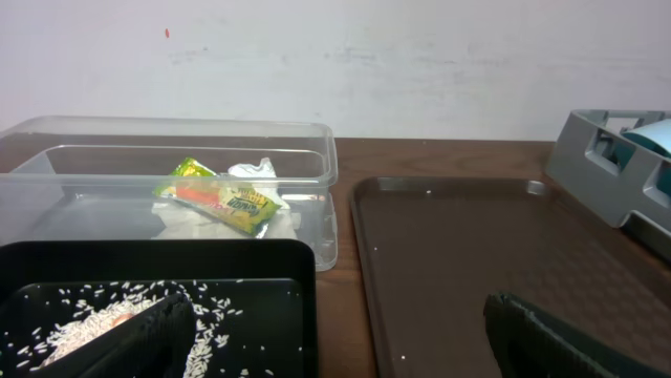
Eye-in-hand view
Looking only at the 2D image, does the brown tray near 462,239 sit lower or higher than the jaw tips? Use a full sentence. In the 2D image, the brown tray near 462,239 appears higher than the jaw tips.
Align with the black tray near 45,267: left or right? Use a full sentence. To line up with the black tray near 45,267, the gripper must shift left.
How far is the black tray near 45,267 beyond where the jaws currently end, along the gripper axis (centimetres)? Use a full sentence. Only counting the approach direction, the black tray near 45,267 is forward of the fingertip plane by 16.4 centimetres.
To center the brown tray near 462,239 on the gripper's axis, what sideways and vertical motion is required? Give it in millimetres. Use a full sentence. The in-plane displacement from the gripper axis to the brown tray near 462,239 amounts to 142 millimetres right and 149 millimetres down.
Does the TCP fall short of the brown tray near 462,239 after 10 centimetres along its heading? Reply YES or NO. YES
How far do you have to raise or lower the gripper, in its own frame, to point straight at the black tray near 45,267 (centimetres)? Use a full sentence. In the gripper frame, the vertical correction needed to align with the black tray near 45,267 is 11.9 centimetres down.
